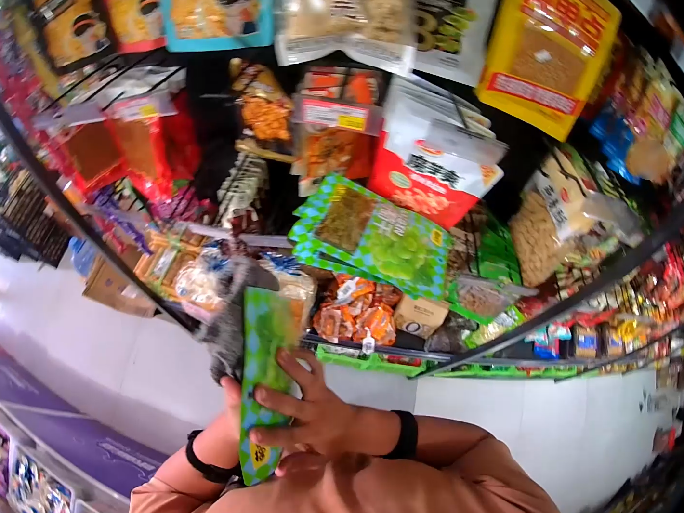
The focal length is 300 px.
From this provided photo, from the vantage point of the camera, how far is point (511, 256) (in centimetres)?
69.3

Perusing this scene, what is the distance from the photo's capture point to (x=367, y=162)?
1.935 feet

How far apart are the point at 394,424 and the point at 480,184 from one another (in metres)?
0.345

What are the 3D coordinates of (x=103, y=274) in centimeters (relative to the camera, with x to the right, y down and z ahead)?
(-125.2, 9.9, 119.7)

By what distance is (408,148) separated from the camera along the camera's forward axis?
411 millimetres

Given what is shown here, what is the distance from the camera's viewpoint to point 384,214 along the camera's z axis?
19.69 inches

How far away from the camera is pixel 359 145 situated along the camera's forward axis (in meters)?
0.536

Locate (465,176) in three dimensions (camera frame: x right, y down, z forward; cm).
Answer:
(18.6, -11.6, 40.3)

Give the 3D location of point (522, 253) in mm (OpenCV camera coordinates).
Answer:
(389, -7, 549)

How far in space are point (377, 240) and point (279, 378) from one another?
0.907 ft

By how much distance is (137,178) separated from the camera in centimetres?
52.7

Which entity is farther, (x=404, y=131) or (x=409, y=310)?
(x=409, y=310)

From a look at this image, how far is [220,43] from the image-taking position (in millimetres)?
280

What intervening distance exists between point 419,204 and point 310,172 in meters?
0.204

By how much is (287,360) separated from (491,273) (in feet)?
1.907

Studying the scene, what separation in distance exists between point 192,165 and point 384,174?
0.417 meters

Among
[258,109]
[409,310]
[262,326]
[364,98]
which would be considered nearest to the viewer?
[262,326]

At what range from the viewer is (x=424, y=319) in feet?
3.159

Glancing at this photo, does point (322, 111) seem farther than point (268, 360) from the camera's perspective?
Yes

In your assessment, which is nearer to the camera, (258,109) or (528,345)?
(258,109)

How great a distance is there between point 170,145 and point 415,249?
0.513 meters

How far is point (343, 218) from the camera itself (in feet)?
1.570

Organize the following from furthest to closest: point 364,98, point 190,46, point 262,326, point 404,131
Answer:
point 364,98, point 404,131, point 190,46, point 262,326
